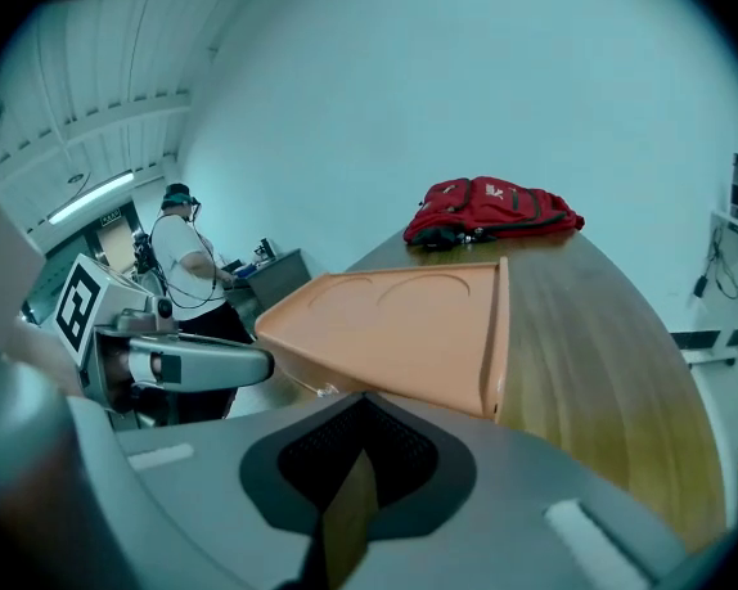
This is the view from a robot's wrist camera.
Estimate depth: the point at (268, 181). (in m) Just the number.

1.190

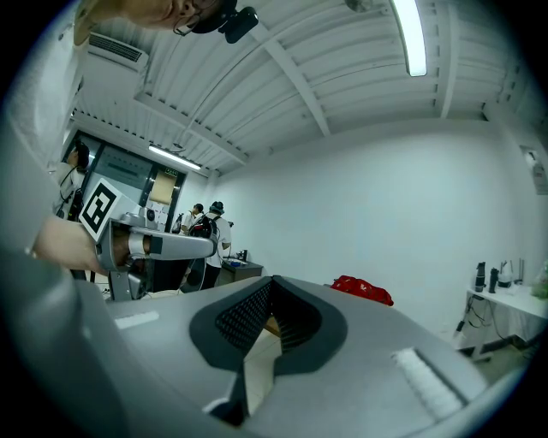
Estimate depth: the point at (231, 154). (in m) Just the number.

2.366

